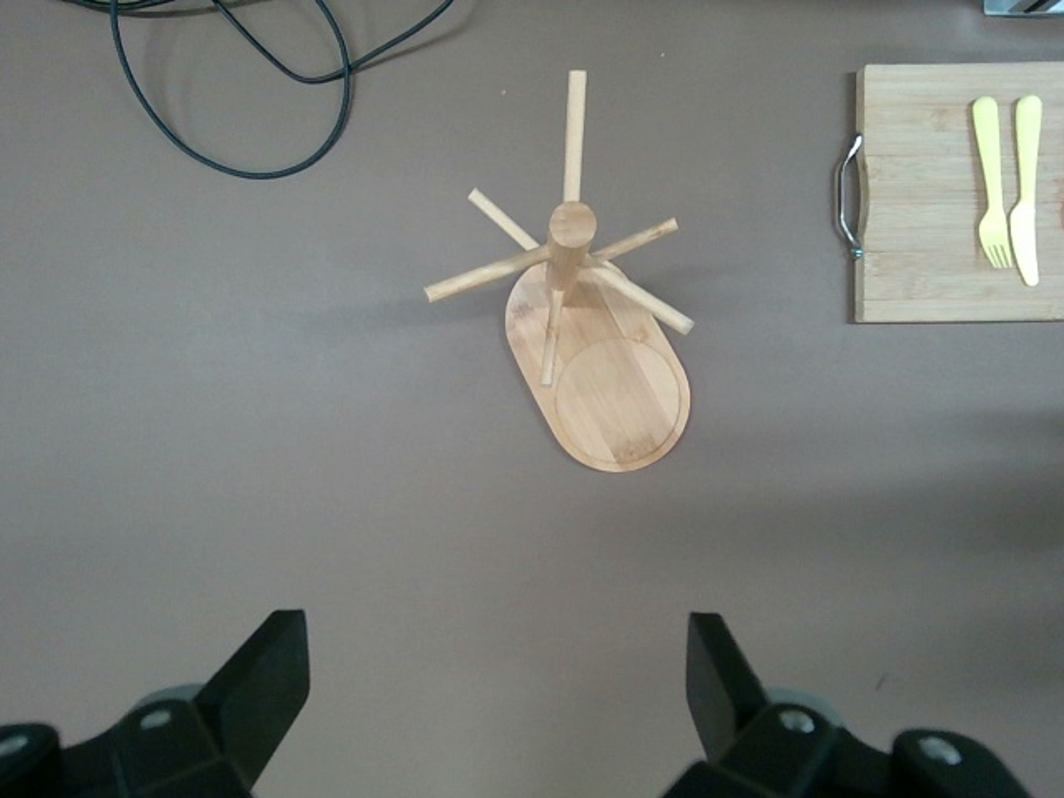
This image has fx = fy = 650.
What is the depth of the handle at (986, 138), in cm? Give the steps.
True size ~ 10.0 cm
Endpoints: (985, 97), (990, 206)
Size in pixels = sqrt((990 - 985)**2 + (206 - 97)**2) = 109 px
Depth = focal length * true size / size in pixels = 650 * 10.0 / 109 = 59.6 cm
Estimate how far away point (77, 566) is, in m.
0.629
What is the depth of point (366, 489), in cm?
62.8
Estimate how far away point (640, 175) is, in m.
0.616
